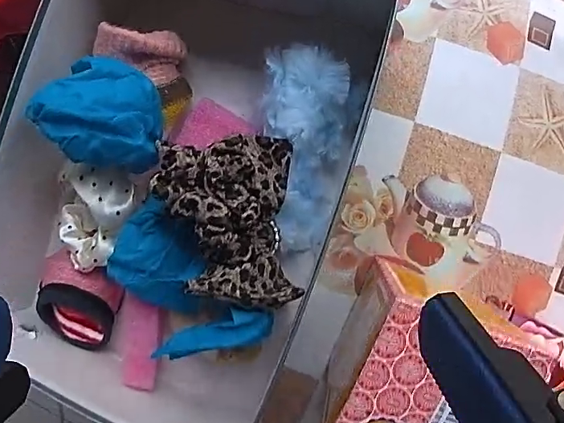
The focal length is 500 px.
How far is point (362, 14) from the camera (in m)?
0.289
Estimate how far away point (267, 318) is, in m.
0.260
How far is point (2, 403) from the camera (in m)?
0.130
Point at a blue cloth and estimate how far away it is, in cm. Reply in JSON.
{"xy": [103, 112], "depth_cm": 26.7}
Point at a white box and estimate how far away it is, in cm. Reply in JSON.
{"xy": [237, 0], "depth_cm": 34.8}
